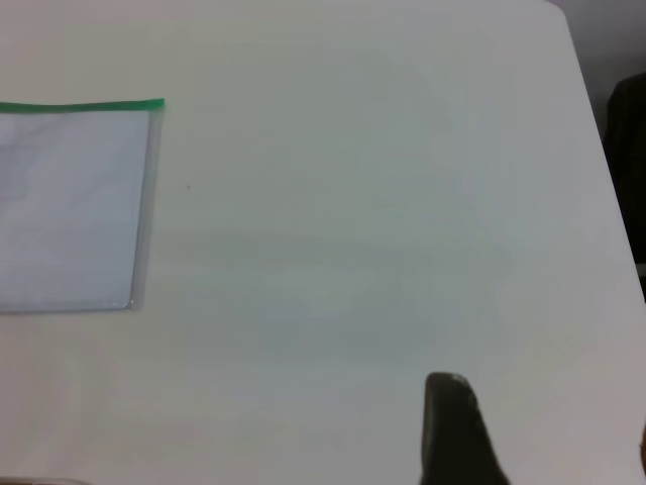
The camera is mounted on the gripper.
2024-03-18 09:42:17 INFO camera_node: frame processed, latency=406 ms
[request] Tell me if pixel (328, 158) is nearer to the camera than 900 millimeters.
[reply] yes
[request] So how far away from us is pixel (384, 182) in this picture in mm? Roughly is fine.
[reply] 544 millimeters
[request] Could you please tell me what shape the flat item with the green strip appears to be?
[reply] Rectangular, partly cut off
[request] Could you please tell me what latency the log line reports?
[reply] 406 ms
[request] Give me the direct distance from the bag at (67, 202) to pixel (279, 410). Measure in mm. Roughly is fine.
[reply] 255 millimeters
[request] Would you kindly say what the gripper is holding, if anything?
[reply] Nothing visible
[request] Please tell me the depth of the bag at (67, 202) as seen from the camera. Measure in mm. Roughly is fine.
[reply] 522 millimeters
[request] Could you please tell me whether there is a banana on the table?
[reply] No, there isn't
